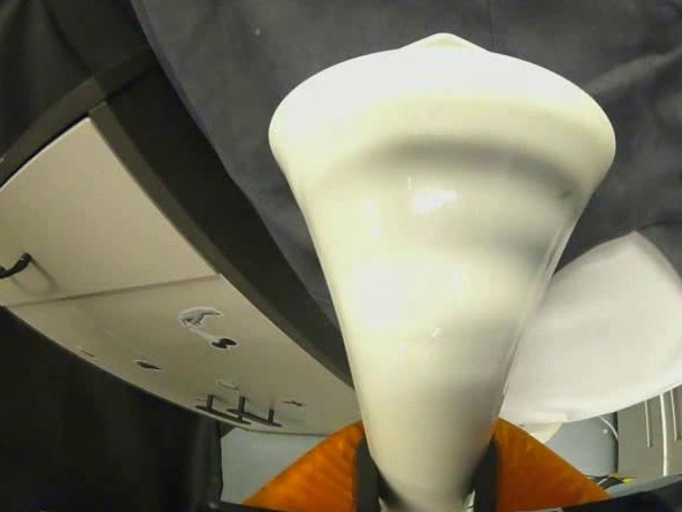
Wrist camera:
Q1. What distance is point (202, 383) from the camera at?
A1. 577 mm

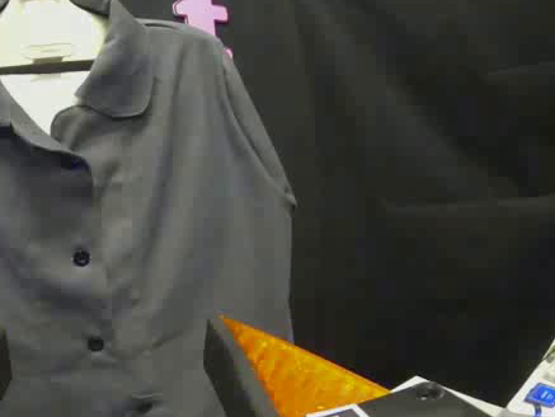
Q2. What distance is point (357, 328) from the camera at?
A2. 1367 mm

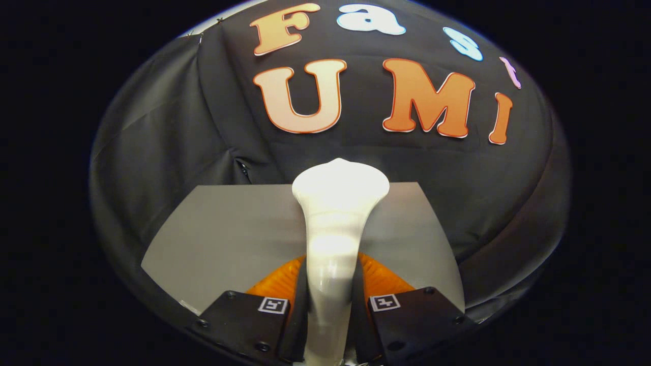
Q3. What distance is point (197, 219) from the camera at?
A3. 214 mm

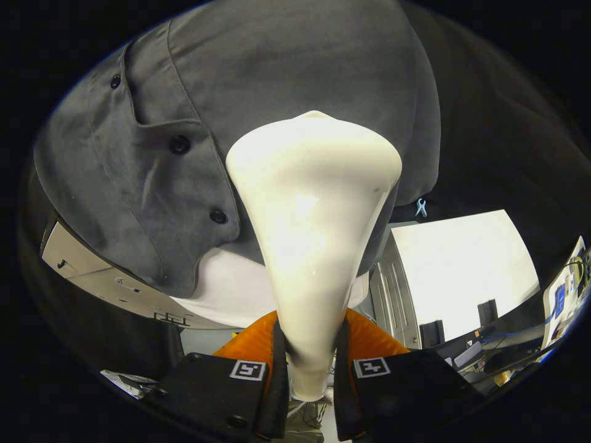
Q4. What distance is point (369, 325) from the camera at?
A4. 97 mm

